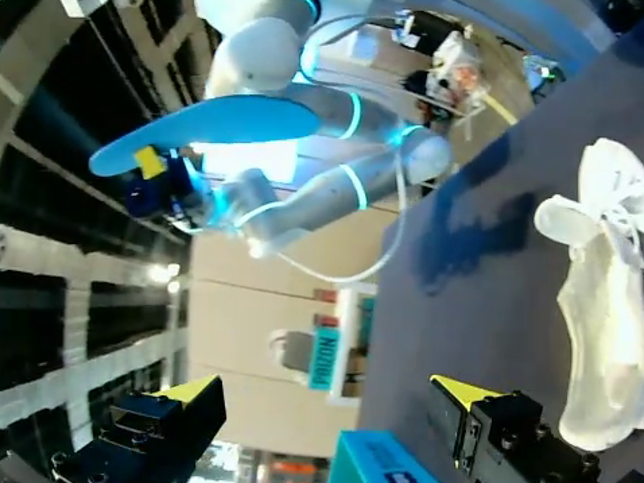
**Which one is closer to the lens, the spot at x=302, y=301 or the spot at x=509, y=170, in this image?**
The spot at x=509, y=170 is in front.

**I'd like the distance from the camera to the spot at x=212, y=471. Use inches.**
Roughly 171.1 inches.

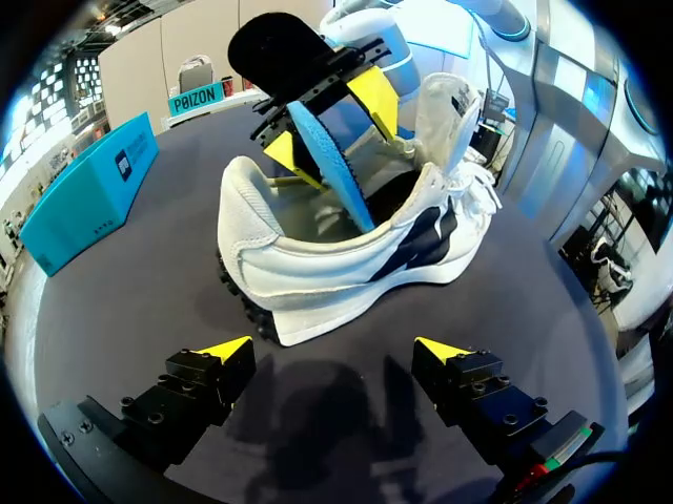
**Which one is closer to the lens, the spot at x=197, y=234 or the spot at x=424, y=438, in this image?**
The spot at x=424, y=438 is in front.

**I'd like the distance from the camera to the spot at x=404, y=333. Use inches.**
Roughly 6.5 inches.

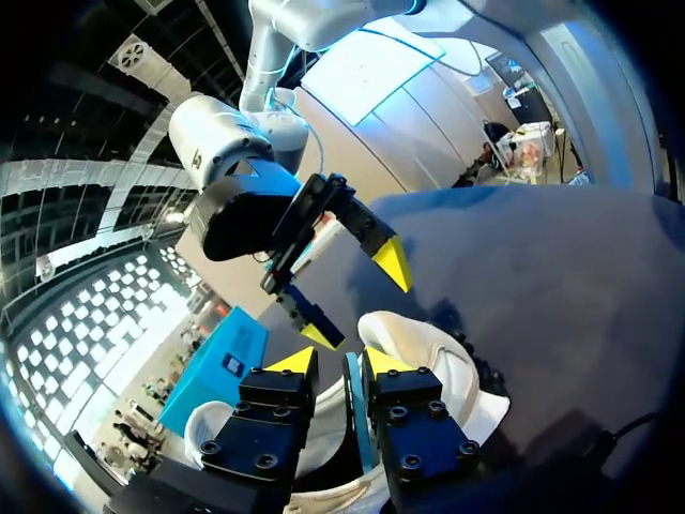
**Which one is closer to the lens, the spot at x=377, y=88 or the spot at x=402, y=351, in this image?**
The spot at x=402, y=351 is in front.

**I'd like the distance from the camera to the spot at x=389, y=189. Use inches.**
Roughly 81.0 inches.

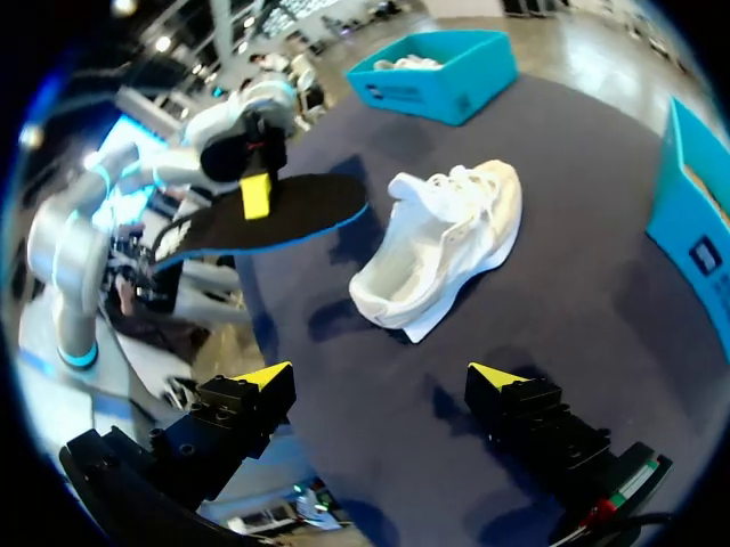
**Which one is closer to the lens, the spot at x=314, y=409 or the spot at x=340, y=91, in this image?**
The spot at x=314, y=409 is in front.

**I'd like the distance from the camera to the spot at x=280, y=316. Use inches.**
Roughly 18.3 inches.

